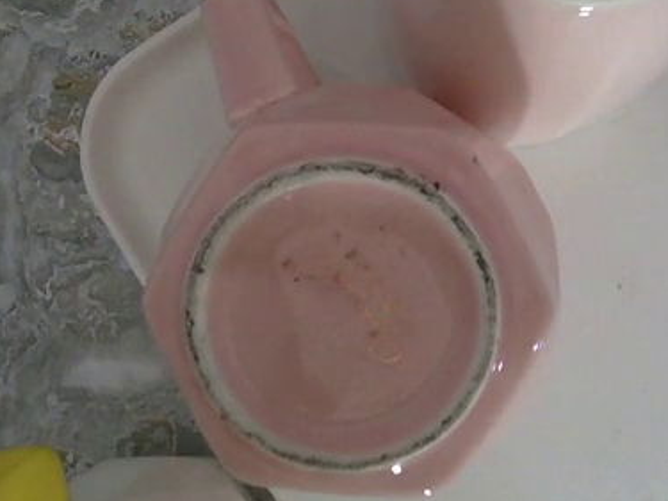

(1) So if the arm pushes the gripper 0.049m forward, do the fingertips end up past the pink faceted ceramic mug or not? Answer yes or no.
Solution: yes
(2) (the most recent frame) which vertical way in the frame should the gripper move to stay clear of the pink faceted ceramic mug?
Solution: down
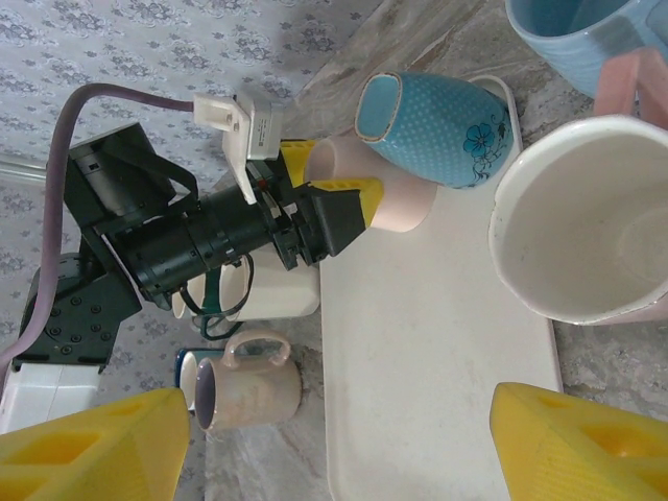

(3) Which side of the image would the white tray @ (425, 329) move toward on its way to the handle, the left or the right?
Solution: left
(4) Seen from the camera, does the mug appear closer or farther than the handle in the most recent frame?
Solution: closer
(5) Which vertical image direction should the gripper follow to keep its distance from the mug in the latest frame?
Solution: down
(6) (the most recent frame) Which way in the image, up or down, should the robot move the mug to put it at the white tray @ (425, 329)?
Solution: down
